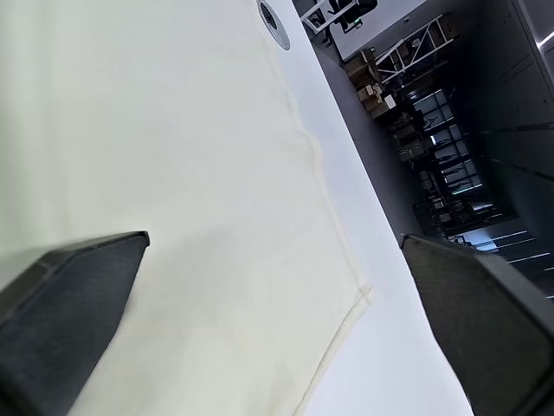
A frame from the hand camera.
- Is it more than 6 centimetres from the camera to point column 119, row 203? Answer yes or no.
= yes
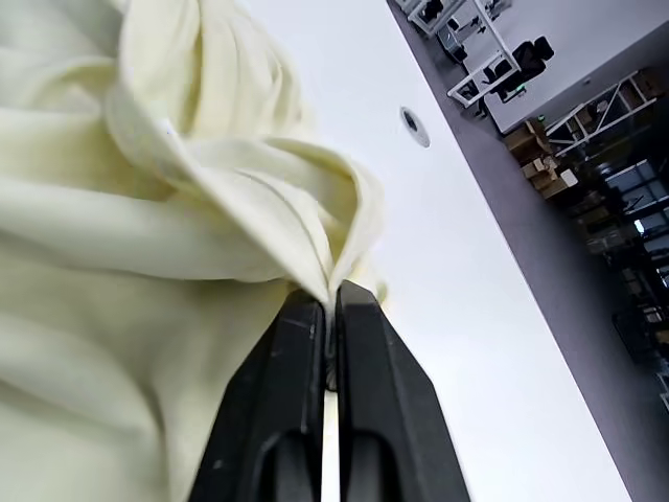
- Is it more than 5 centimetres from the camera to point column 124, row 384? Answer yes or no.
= yes
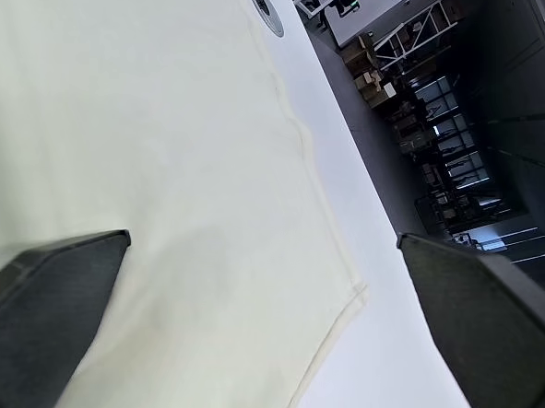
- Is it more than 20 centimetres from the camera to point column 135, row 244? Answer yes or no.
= no
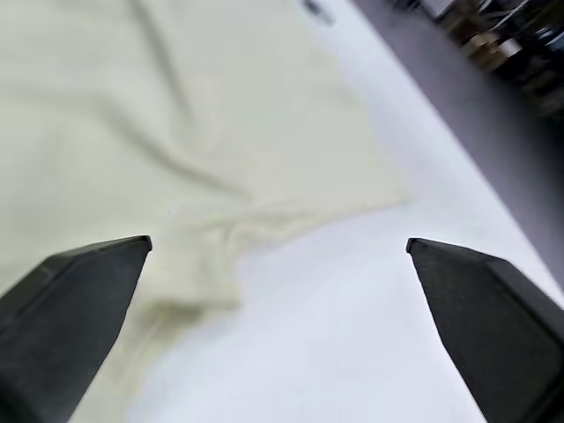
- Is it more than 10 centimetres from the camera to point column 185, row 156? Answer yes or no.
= yes
